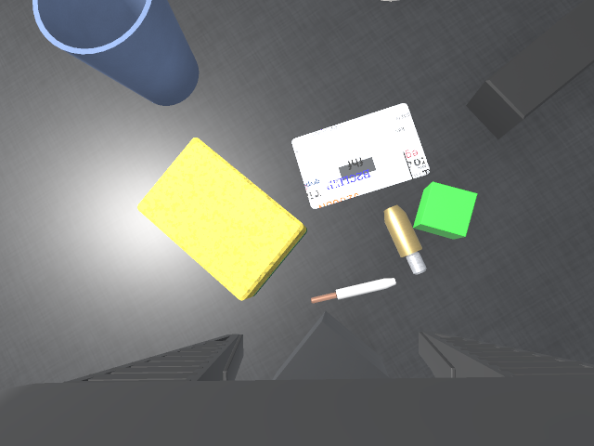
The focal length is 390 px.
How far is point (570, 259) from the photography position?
25.3cm

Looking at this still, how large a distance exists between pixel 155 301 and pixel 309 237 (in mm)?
121

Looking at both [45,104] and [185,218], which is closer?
[185,218]

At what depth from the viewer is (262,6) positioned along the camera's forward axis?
0.296 meters

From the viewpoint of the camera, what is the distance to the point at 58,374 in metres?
0.284

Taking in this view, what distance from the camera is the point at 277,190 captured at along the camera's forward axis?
28.0 cm

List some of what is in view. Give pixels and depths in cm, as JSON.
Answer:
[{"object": "sponge", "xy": [222, 219], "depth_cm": 25.0}, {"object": "card", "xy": [360, 156], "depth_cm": 27.5}, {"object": "cube", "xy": [445, 211], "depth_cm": 23.8}, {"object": "plug", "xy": [356, 290], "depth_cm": 25.9}, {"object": "cup", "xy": [134, 56], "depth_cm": 21.8}]

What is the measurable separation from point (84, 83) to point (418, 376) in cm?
33.0

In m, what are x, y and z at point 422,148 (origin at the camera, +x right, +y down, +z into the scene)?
(0.088, -0.052, 0.271)

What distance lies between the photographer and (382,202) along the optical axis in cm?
27.1

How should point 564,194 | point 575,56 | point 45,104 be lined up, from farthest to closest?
point 45,104 → point 564,194 → point 575,56

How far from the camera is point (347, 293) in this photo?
0.853 ft

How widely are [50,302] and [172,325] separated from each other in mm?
97

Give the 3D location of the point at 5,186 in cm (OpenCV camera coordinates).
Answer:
(-23.0, -2.9, 30.6)

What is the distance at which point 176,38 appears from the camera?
24.3cm

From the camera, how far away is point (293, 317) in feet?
0.884

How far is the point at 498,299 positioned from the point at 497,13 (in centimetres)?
20.0

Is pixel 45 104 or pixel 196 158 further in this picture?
pixel 45 104
